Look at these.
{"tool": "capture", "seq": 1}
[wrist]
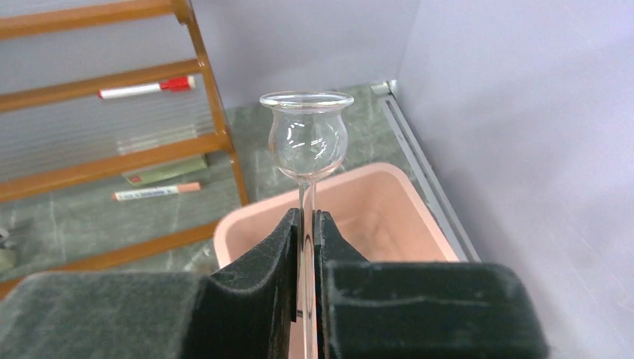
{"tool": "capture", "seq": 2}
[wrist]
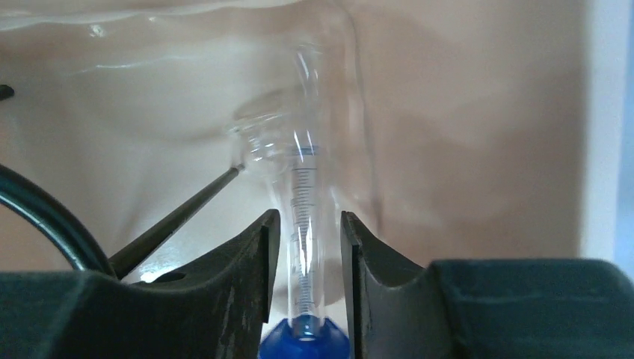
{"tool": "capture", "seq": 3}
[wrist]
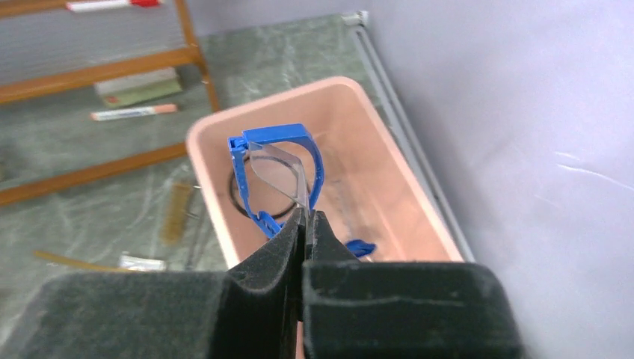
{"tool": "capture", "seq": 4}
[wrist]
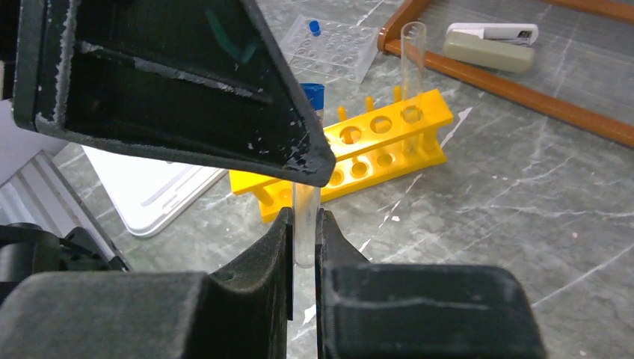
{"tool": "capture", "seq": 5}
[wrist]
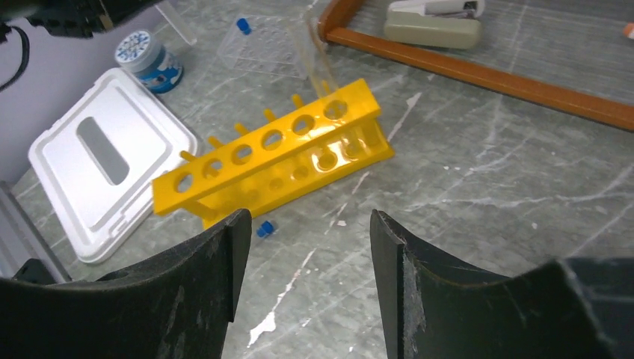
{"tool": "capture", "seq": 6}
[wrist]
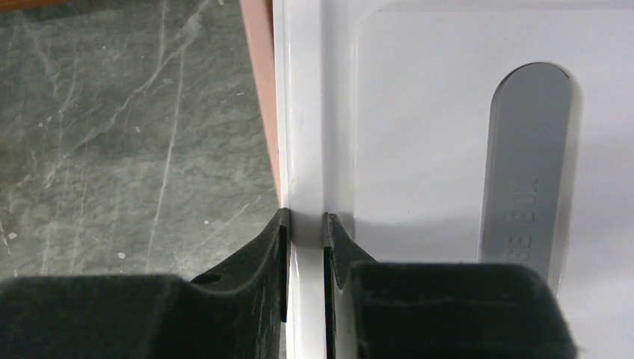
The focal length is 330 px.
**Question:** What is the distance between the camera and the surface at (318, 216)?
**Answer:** It's about 15.2 centimeters away.

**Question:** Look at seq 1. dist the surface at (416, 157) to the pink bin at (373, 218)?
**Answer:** roughly 18.2 centimeters

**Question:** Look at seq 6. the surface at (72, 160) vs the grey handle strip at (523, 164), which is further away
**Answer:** The surface at (72, 160) is deeper.

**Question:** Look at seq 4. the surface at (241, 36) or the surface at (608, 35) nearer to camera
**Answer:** The surface at (241, 36).

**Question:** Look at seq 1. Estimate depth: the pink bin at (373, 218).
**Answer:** 43.9 centimeters from the camera.

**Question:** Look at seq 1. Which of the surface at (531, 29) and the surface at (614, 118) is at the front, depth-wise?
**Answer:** That's the surface at (614, 118).

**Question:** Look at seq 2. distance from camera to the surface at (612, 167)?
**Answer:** 20.2 centimeters, roughly.

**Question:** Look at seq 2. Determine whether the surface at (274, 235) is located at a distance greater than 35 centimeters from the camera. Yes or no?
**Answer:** No

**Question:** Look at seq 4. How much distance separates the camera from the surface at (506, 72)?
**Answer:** About 41.4 centimeters.

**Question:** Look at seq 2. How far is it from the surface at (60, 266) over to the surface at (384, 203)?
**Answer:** I'd say 18.8 centimeters.

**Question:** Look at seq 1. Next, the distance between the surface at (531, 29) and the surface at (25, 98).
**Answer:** I get 56.7 centimeters.

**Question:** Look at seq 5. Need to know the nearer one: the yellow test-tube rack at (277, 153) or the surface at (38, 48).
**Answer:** The yellow test-tube rack at (277, 153), it seems.

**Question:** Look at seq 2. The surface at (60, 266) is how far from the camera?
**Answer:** About 17.5 centimeters from the camera.

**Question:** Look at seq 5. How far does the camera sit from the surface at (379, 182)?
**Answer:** 34.8 centimeters, roughly.

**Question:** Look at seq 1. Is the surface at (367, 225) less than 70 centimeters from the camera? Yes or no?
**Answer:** Yes

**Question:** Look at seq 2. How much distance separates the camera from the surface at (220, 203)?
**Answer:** Somewhere near 19.1 centimeters.

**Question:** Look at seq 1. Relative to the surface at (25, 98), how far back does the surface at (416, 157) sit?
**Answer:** The surface at (416, 157) is farther by 19.3 centimeters.

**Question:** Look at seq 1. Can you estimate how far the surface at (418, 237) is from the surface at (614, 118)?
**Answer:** Somewhere around 20.4 centimeters.

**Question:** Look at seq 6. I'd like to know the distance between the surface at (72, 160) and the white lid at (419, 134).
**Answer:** Looks like 32.8 centimeters.

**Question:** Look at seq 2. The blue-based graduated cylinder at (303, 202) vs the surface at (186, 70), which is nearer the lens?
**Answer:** The surface at (186, 70) is closest.

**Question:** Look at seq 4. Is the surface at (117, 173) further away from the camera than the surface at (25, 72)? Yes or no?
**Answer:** Yes

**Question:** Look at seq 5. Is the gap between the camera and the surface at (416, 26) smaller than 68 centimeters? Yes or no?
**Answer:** Yes

